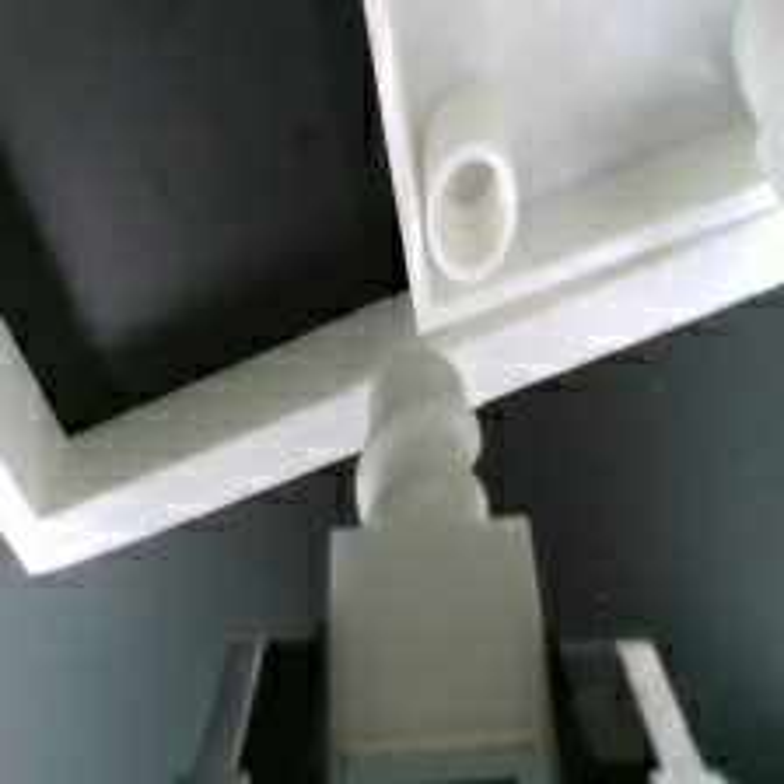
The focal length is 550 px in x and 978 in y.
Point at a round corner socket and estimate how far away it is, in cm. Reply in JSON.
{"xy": [470, 201], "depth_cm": 22.2}
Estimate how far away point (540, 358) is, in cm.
22.5
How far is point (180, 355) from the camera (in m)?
0.257
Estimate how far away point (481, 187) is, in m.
0.219
